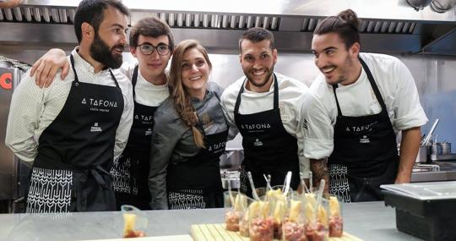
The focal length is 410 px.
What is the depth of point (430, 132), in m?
3.676
